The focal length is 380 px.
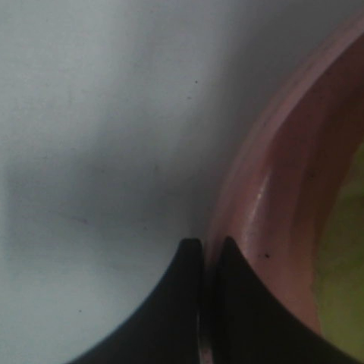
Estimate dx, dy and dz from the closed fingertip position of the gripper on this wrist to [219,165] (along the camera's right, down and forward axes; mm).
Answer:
(6, -32, 10)

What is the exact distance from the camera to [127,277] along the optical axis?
0.143 meters

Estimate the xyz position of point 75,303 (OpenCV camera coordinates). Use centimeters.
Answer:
(-3.9, 4.4, 14.5)

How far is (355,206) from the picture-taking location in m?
0.122

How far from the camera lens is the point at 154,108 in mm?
123

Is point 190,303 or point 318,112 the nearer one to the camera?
point 190,303

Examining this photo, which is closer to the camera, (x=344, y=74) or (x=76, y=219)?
(x=344, y=74)

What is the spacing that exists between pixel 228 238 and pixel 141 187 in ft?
0.117

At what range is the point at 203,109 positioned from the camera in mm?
125

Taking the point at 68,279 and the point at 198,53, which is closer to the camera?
the point at 198,53

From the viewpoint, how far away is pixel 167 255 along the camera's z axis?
0.466 feet

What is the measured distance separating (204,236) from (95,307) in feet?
0.160

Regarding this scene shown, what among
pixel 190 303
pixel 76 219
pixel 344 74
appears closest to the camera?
pixel 190 303

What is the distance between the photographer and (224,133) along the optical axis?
12.8 centimetres

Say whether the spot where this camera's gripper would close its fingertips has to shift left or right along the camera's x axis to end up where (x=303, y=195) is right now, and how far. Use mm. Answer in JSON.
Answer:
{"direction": "right", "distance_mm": 33}

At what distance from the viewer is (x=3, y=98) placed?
117 millimetres

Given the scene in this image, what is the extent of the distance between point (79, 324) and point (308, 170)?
0.101 m

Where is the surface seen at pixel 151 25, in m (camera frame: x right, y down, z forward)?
(-0.009, -0.047, 0.114)

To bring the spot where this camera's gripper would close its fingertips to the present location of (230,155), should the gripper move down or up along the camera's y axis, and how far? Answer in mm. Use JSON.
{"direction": "up", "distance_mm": 36}

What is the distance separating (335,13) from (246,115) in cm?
4.2

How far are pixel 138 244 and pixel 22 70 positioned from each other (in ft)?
0.225

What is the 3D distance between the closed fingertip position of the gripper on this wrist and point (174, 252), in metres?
0.023

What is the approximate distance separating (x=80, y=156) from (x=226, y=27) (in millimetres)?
62

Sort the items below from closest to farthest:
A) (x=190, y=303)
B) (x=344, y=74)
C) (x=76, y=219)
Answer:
(x=190, y=303) < (x=344, y=74) < (x=76, y=219)

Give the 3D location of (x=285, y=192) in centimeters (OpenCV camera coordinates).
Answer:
(3.4, 0.3, 12.3)

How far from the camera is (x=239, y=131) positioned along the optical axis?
0.128 m

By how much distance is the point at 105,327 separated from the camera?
15.0 centimetres
